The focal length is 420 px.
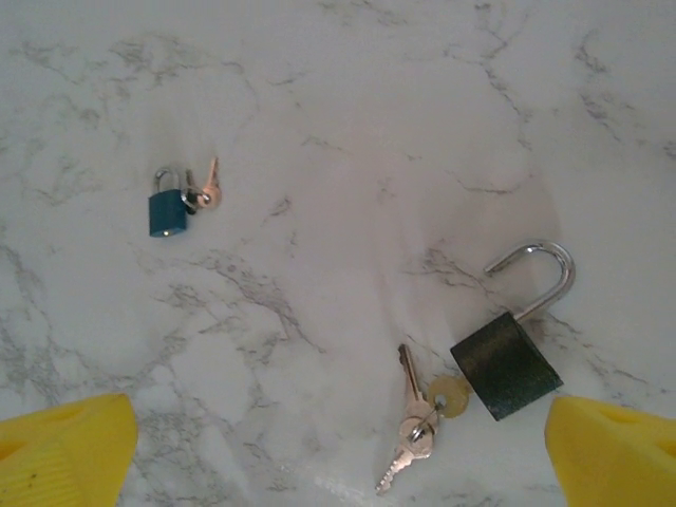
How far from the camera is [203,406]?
0.227 metres

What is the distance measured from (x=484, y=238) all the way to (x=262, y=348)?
12.2 cm

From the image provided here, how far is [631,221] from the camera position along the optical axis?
153 millimetres

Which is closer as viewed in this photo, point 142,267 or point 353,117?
point 353,117

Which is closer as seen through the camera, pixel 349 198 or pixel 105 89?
pixel 349 198

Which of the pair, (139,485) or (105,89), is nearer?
(139,485)

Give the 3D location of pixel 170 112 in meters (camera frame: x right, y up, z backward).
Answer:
(-0.108, 0.093, -0.267)

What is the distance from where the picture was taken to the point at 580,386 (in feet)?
0.504

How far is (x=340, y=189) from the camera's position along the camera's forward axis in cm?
20.7

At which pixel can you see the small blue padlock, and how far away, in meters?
[164, 214], 0.244 meters

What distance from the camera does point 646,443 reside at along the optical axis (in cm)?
6.8

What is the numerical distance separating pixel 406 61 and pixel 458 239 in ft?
0.300

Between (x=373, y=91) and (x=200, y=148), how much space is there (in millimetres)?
112

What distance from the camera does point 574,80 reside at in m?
0.167

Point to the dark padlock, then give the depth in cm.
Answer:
(506,364), 15.4 cm

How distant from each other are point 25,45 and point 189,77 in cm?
20.7

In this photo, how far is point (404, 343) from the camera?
0.184 m

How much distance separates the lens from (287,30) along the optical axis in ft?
0.768

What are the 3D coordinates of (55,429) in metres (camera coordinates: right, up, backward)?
(-0.050, -0.031, -0.074)

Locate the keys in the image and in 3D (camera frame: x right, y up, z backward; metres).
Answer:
[413,421], at (0.032, -0.070, -0.176)
